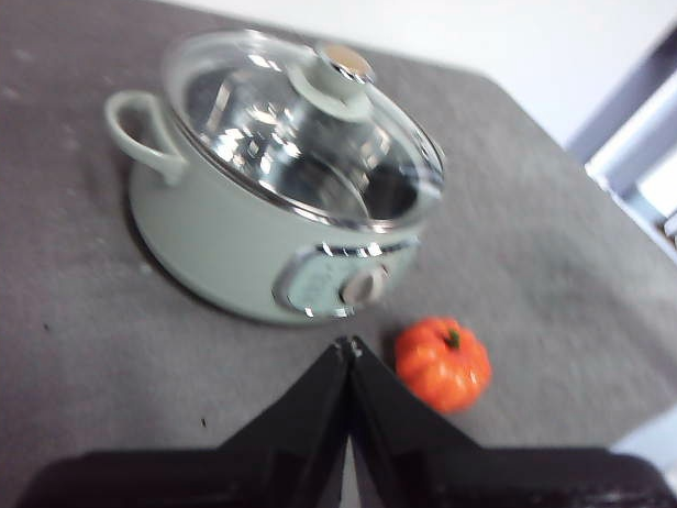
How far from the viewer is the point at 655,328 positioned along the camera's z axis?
2.287 ft

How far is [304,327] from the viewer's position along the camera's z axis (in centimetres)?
43.7

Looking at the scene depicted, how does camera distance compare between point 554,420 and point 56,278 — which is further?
point 554,420

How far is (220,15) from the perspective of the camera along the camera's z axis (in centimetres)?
77.5

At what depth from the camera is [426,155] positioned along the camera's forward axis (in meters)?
0.456

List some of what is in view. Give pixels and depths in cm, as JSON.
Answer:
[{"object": "pumpkin", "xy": [443, 364], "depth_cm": 40.7}, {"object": "pot", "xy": [267, 197], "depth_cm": 31.5}]

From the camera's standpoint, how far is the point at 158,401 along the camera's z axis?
0.342 m

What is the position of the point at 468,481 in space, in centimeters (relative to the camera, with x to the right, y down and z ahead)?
(1.4, 2.4, 5.3)

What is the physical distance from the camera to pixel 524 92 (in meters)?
1.344

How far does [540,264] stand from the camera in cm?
68.4

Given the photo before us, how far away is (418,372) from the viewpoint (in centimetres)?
40.8

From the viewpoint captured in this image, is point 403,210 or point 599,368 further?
point 599,368

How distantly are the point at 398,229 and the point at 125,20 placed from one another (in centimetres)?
51.8

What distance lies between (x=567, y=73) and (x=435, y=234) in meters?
1.007

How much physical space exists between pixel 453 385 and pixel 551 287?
318 mm

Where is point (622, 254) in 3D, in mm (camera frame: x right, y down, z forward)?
(468, 1, 818)

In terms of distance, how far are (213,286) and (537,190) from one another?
66.1 centimetres

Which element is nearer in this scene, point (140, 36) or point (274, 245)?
point (274, 245)
